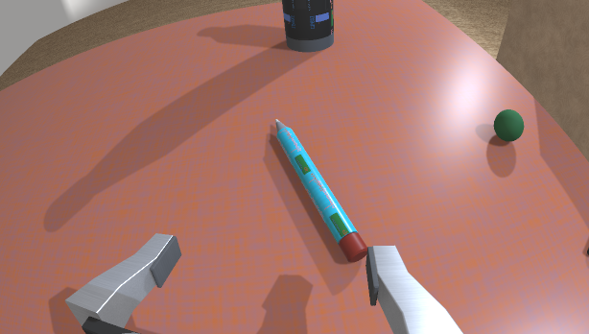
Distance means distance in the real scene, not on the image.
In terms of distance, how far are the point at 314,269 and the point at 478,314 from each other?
0.095m

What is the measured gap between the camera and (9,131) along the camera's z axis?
0.317 metres

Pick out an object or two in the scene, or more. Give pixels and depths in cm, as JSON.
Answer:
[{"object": "ball", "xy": [508, 125], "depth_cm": 18.4}, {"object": "marker", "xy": [321, 196], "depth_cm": 17.4}]

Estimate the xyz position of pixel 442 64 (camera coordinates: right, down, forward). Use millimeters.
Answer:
(160, -112, 282)

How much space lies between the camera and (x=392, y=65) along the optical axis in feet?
0.938

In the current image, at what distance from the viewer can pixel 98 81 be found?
0.353 meters

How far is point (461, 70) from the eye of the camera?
273mm

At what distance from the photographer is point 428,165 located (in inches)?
7.69

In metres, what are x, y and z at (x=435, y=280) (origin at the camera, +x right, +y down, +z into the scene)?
(0.076, 0.063, 0.142)

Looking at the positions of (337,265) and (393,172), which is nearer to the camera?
(337,265)

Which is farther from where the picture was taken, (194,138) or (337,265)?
(194,138)

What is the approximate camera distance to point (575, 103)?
361 millimetres

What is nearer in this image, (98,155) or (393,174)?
(393,174)

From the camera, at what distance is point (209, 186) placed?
205 millimetres

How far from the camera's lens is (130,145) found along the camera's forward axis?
24.7cm

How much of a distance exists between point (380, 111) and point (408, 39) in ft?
0.513

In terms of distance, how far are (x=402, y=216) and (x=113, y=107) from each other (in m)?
0.316

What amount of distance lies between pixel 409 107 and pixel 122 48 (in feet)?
1.501
